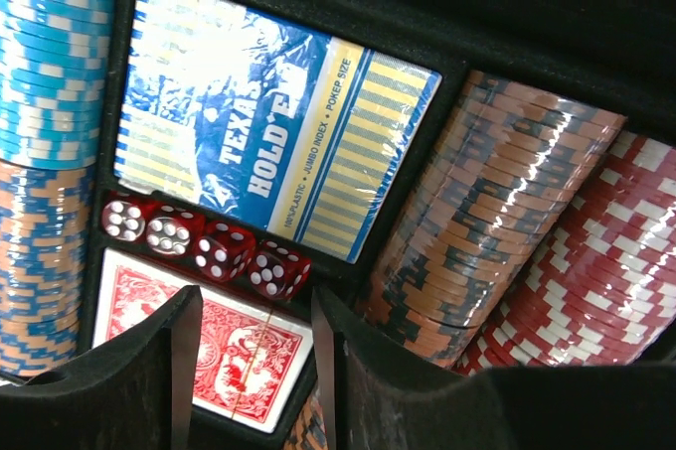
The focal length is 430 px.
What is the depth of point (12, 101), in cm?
12.6
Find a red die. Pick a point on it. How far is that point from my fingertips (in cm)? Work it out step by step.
Where the fingertips would meet: at (258, 295), depth ≈ 14.9 cm
Red die: at (223, 250), depth ≈ 15.9 cm
Forward = object depth - fingertip depth = 15.9 - 14.9 = 1.0 cm
Right of the fingertips ≈ -1.3 cm
Down from the fingertips ≈ -1.5 cm
Distance = √(forward² + right² + down²) = √(1.0² + (-1.3)² + (-1.5)²) = 2.2 cm
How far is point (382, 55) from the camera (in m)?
0.12
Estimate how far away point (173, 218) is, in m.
0.16
